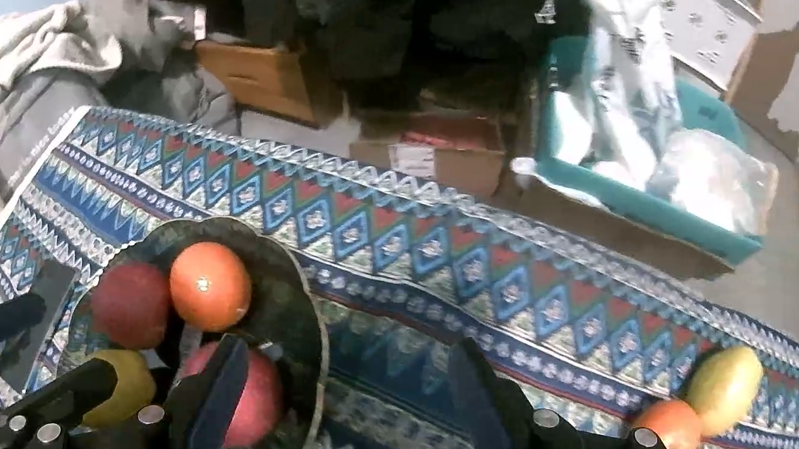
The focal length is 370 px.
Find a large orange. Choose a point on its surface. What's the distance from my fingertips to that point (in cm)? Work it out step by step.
Where the fingertips would meet: pixel (347, 352), depth ≈ 12.9 cm
Large orange: pixel (208, 276), depth ≈ 24.7 cm
Forward = object depth - fingertip depth = 24.7 - 12.9 = 11.8 cm
Right of the fingertips ≈ -9.6 cm
Down from the fingertips ≈ -1.7 cm
Distance = √(forward² + right² + down²) = √(11.8² + (-9.6)² + (-1.7)²) = 15.3 cm
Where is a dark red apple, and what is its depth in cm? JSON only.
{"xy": [131, 296], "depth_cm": 24.0}
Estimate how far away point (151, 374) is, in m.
0.252
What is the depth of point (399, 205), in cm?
29.7
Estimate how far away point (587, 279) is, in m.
0.238
